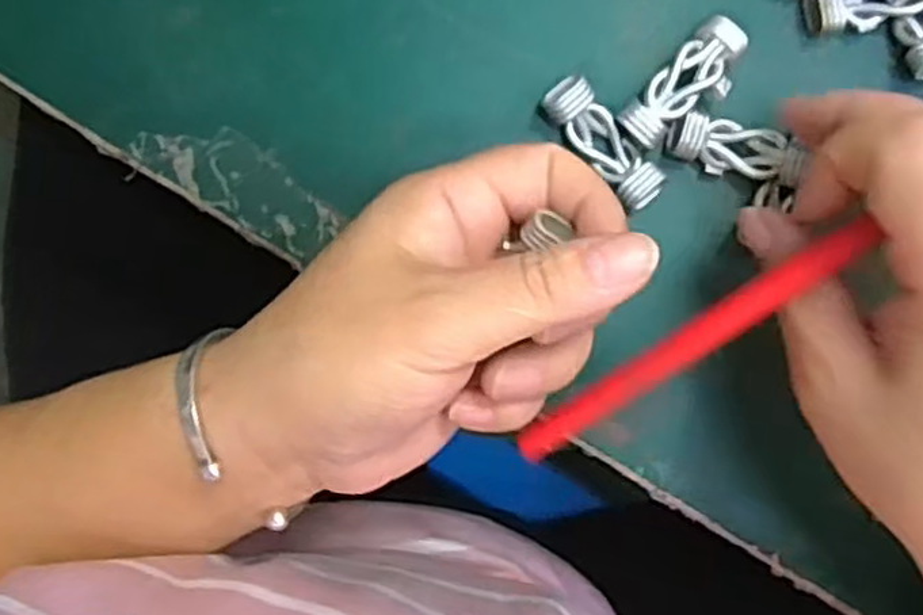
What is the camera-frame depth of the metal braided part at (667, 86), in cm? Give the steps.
Edges: (743, 30), (634, 141)
True size parallel to the image plane: about 4.8 cm
Apparent size = sqrt((743 - 634)^2 + (141 - 30)^2) = 156 px
Focal length: about 900 px
Depth = focal length * true size / apparent size = 900 * 4.8 / 156 = 27.7 cm
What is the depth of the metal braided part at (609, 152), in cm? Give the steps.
Edges: (552, 86), (654, 199)
True size parallel to the image plane: about 4.8 cm
Apparent size = sqrt((654 - 552)^2 + (199 - 86)^2) = 152 px
Depth = focal length * true size / apparent size = 900 * 4.8 / 152 = 28.4 cm
